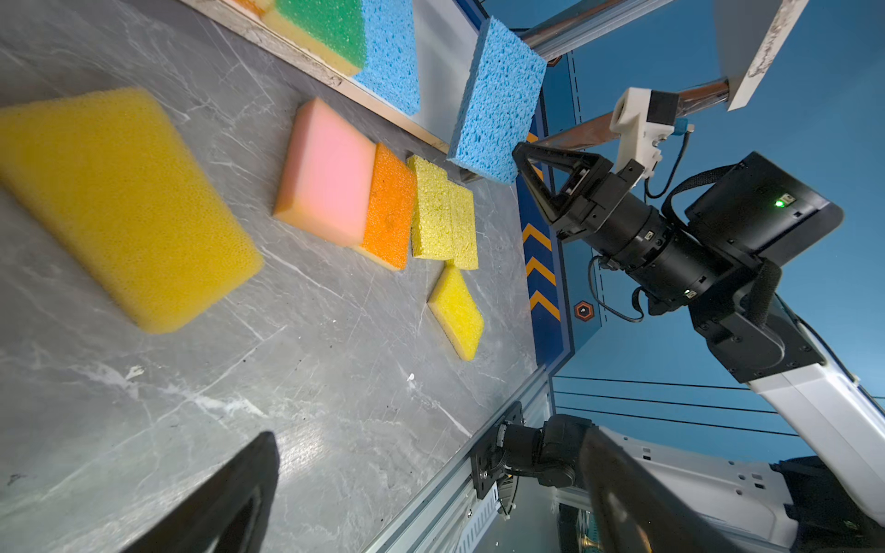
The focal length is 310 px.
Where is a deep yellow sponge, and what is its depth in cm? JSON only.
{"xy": [99, 167], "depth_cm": 15.3}
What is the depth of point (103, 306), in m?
0.168
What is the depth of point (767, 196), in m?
0.221
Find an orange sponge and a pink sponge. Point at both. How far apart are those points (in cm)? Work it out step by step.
Orange sponge: at (394, 185), depth ≈ 34.2 cm
Pink sponge: at (330, 162), depth ≈ 26.2 cm
Difference in the image plane ≈ 4.5 cm
Depth difference = 34.2 - 26.2 = 8.0 cm
Distance = √(difference in the image plane² + depth difference²) = √(4.5² + 8.0²) = 9.2 cm
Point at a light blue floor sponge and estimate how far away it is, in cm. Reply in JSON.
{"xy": [502, 91], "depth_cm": 29.1}
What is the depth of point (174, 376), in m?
0.189
